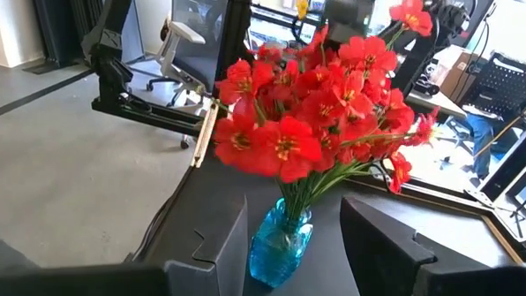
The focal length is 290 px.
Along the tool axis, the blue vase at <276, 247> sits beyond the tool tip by 19.4 cm.
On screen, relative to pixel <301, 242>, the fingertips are higher.
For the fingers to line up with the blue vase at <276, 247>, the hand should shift 1.2 cm to the left.
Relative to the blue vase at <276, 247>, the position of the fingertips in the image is higher.
